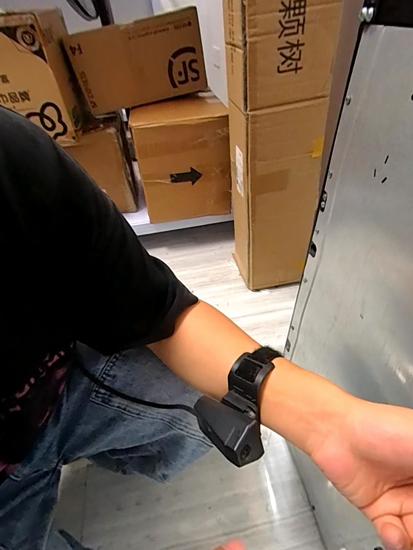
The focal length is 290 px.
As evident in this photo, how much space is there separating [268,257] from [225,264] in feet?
0.778

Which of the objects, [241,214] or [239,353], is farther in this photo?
[241,214]

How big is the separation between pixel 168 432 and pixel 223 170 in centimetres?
82.4

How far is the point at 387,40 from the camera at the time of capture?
8.46 inches

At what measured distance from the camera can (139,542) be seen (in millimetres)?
542

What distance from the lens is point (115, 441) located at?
39.9 cm

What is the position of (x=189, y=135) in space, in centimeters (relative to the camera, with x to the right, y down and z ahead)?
(-5.2, -42.9, 87.8)

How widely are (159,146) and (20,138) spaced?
737 mm

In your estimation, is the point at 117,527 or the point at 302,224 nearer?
the point at 117,527

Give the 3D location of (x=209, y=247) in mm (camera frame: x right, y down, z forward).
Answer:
(13, -115, 1192)

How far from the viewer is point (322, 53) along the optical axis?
0.598 meters

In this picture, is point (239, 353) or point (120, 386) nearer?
point (239, 353)

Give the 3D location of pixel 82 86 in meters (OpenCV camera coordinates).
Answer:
(-0.380, -0.579, 0.881)

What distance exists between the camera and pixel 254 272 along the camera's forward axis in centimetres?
94.3

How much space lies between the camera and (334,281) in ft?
1.146

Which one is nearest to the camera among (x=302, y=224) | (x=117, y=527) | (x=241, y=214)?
(x=117, y=527)

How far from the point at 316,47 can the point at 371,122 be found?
489 mm

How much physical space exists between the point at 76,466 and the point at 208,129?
949 mm

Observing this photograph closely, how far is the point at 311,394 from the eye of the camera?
0.231 m

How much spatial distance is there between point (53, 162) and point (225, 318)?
22.6cm

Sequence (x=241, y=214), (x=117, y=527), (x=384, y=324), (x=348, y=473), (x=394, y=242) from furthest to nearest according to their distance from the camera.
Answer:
(x=241, y=214) → (x=117, y=527) → (x=384, y=324) → (x=394, y=242) → (x=348, y=473)

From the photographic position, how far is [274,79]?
23.76 inches

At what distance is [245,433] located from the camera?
0.753 feet
